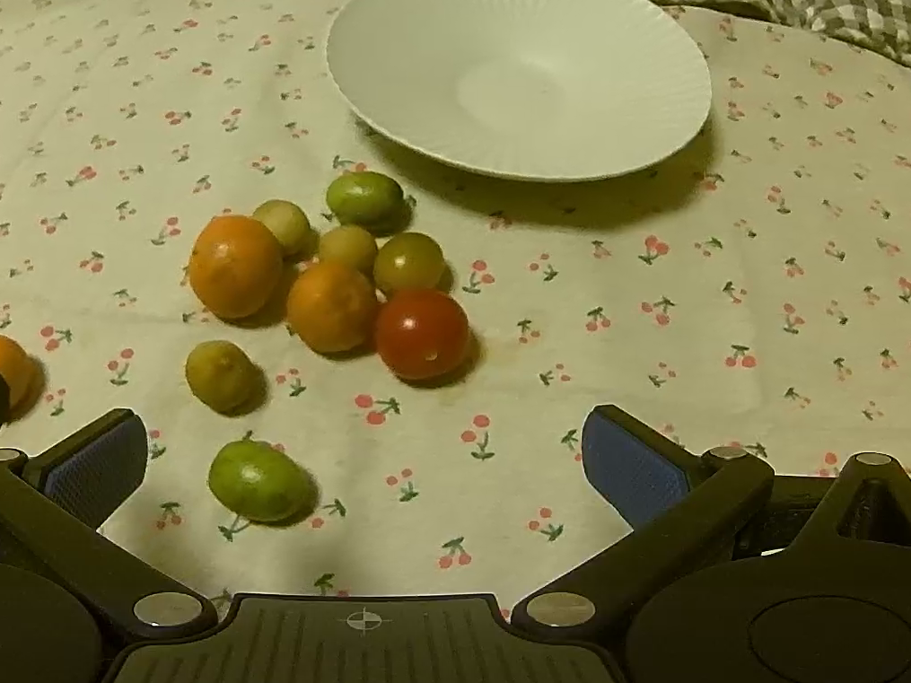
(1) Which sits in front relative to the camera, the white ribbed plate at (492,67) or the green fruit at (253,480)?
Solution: the green fruit
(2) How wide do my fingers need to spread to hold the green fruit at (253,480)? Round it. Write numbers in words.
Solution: four centimetres
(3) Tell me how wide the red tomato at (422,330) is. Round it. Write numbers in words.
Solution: four centimetres
